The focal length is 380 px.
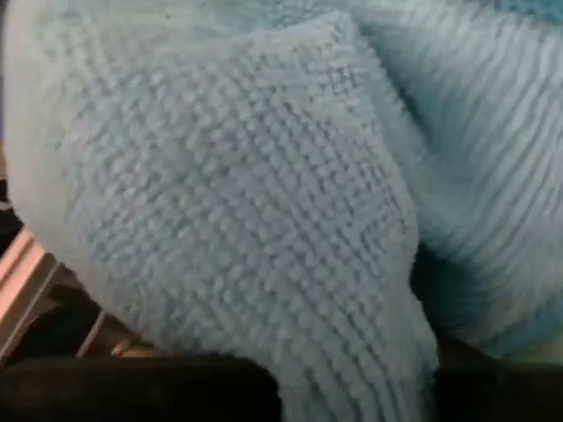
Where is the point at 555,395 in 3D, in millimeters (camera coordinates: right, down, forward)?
(26, 18, 35)

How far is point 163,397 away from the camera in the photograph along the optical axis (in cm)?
3.6

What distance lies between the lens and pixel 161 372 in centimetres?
3.4

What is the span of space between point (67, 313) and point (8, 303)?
0.029 metres

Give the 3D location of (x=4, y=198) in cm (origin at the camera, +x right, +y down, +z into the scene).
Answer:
(-25.5, -1.1, 35.0)

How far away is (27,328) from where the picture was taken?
0.606ft

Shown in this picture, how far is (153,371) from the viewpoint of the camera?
0.034m

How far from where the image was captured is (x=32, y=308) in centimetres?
18.7

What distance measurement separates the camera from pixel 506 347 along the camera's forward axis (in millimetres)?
89

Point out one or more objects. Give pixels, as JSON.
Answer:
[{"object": "turquoise towel", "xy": [297, 201]}]

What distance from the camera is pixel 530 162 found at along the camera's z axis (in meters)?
0.081

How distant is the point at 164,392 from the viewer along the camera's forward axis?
36 millimetres
